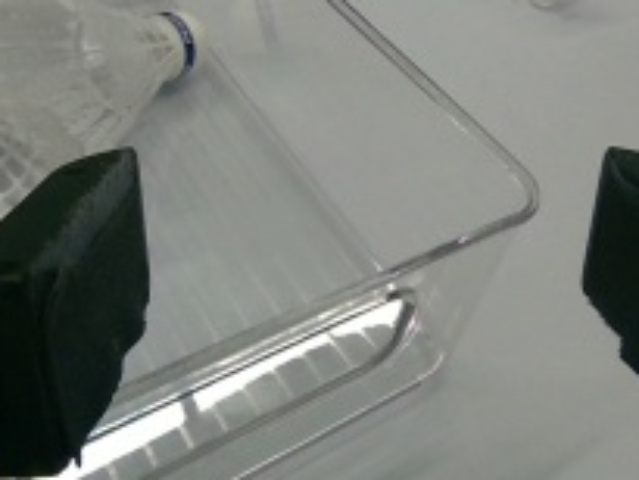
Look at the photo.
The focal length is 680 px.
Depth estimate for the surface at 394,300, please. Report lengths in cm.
14.0 centimeters

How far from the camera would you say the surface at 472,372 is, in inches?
8.3 inches

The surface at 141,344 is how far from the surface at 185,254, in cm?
3.6 centimeters

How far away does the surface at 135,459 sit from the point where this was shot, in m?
0.183 meters

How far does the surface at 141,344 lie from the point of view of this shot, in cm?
20.5 centimeters

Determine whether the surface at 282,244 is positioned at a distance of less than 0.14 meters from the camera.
No

